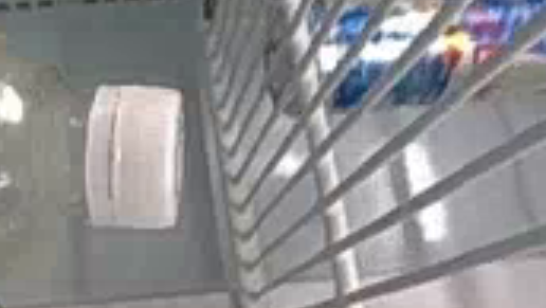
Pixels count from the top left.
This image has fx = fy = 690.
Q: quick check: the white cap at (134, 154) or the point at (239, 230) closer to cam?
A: white cap at (134, 154)
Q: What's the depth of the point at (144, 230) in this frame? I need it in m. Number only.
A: 0.433
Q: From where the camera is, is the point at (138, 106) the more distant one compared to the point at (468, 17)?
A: no
